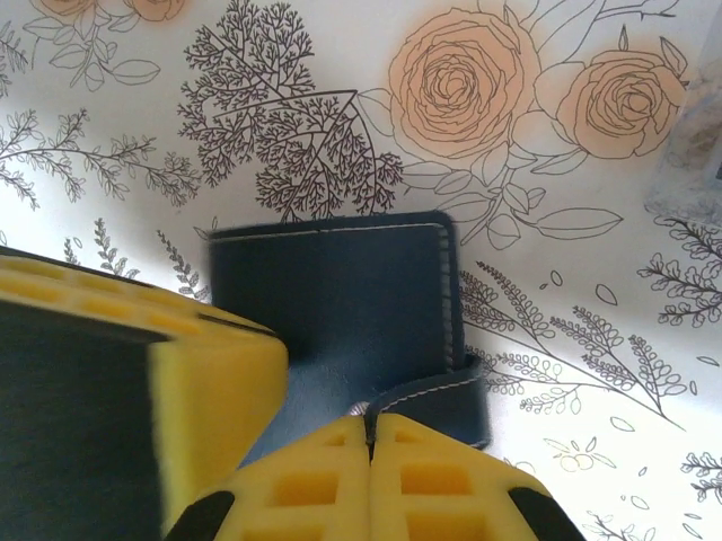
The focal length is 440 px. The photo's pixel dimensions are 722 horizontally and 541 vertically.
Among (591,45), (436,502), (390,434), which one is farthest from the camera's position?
(591,45)

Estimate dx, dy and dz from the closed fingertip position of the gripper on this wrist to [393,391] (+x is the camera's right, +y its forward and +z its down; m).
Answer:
(0.006, 0.020, -0.004)

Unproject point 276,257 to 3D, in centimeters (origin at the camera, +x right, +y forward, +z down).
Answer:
(-2.5, 12.6, -0.4)

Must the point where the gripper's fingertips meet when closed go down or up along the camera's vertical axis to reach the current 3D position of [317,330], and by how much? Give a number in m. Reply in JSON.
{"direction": "up", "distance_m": 0.019}

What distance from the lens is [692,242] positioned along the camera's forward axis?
108 millimetres

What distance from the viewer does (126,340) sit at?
0.218 ft

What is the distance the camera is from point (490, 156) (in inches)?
4.73

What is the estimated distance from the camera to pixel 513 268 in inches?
4.84

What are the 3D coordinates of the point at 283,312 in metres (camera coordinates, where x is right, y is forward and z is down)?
(-0.023, 0.125, 0.012)

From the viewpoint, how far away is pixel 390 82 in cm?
12.5

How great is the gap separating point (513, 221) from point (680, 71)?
5.1 cm

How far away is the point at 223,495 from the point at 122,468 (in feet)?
0.062

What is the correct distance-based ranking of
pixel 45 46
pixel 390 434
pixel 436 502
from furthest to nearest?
pixel 45 46 > pixel 390 434 > pixel 436 502

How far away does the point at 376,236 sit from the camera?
0.119 m

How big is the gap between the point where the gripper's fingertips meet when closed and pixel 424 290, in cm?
4.1

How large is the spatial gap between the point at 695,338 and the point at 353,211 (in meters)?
0.098

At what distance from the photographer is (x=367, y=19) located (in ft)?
0.407

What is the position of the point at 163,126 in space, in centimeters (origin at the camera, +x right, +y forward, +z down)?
(-7.0, 15.2, -5.0)

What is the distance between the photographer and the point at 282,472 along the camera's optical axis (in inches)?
2.74

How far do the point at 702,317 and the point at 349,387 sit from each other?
0.304 feet

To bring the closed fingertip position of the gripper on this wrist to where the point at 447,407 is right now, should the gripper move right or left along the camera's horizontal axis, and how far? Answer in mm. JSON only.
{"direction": "right", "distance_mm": 20}

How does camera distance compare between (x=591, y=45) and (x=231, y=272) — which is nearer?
(x=591, y=45)

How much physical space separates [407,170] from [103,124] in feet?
0.378

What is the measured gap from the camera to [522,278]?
0.402ft

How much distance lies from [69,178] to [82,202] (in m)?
0.011

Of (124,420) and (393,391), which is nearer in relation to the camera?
(124,420)

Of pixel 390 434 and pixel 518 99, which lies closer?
pixel 390 434
